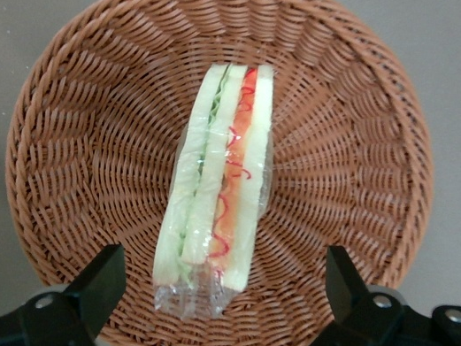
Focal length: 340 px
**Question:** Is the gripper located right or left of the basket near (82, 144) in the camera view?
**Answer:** right

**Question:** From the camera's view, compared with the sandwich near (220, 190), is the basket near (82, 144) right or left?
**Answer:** left

